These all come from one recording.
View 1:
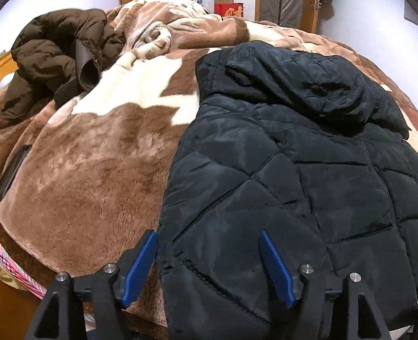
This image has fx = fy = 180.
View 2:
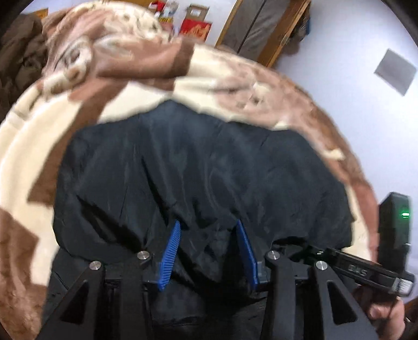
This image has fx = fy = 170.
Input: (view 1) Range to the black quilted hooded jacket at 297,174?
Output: That's 15.7 cm.
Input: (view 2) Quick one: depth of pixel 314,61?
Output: Close to 139.2 cm.
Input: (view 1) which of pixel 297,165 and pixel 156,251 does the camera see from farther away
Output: Probably pixel 297,165.
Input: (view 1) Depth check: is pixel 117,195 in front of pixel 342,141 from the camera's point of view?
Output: Yes
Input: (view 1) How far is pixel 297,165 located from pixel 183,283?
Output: Best guess: 14.6 cm.
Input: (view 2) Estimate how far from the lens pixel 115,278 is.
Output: 5.4 cm.
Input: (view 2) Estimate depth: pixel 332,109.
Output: It's 122.0 cm away.
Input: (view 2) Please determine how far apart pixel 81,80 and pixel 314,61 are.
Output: Roughly 222.3 cm in a straight line.
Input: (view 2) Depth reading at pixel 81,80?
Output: Estimated at 29.0 cm.
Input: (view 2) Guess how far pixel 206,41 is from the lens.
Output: Estimated at 194.5 cm.
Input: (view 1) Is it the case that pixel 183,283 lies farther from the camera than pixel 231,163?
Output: No
